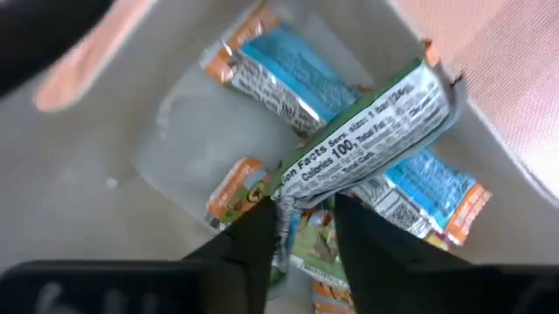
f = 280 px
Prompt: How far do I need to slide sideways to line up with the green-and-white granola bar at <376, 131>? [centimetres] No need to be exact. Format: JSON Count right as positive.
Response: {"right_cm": 2}

